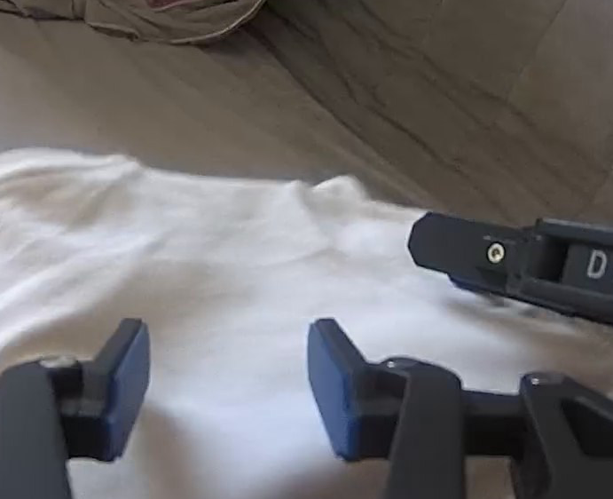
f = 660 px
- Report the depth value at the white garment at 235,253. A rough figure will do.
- Roughly 21 cm
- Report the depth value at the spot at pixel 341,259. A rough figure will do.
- Roughly 22 cm
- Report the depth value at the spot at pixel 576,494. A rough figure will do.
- Roughly 7 cm
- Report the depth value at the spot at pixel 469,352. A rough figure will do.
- Roughly 18 cm
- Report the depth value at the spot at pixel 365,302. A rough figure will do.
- Roughly 20 cm
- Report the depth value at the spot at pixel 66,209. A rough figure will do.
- Roughly 21 cm
